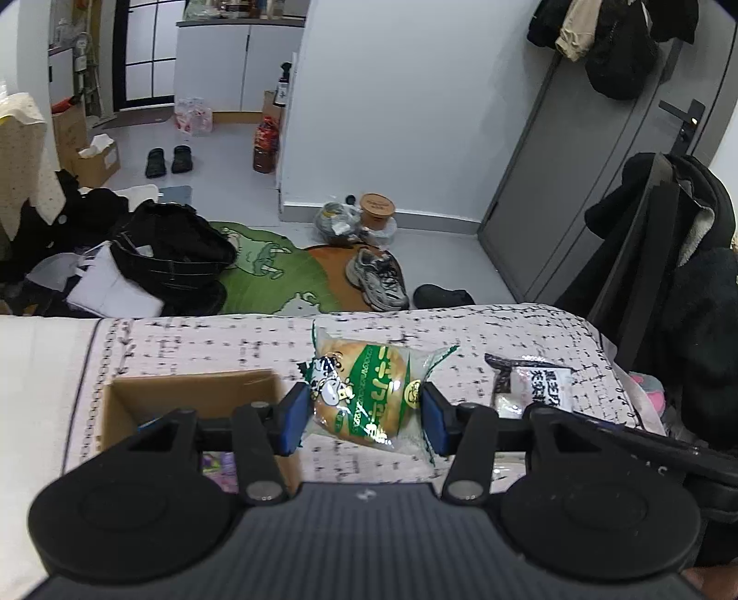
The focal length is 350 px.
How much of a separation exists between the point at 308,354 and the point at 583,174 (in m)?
1.131

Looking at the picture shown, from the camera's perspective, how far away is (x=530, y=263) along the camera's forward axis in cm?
126.2

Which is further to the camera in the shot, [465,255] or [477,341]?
[465,255]

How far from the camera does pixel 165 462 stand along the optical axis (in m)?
0.061

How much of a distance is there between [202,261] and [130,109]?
2.407m

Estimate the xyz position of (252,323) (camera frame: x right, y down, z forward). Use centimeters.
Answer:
(-13.7, 1.9, 40.7)

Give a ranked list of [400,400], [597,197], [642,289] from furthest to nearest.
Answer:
[597,197] > [642,289] > [400,400]

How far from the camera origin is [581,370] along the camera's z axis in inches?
17.82

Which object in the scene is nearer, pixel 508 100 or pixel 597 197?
pixel 597 197

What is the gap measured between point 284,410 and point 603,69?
120.3 cm

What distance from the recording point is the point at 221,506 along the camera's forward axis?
51mm

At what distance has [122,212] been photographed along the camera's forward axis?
3.437 ft

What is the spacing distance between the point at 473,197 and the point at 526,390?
1437 mm

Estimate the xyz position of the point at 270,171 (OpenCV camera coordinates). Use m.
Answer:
(-0.471, -0.679, 1.567)

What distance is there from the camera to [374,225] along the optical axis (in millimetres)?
1277

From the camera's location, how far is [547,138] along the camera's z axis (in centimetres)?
110.3

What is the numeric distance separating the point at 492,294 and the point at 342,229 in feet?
2.155

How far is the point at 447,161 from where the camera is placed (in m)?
1.302

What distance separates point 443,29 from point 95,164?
1.620 meters

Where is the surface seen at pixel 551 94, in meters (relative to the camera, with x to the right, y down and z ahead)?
(0.749, -0.855, 1.027)

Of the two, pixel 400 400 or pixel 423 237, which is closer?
pixel 400 400

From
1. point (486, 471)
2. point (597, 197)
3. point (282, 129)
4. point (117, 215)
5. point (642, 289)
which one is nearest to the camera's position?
point (486, 471)

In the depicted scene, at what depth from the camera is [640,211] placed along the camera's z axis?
1.437 feet
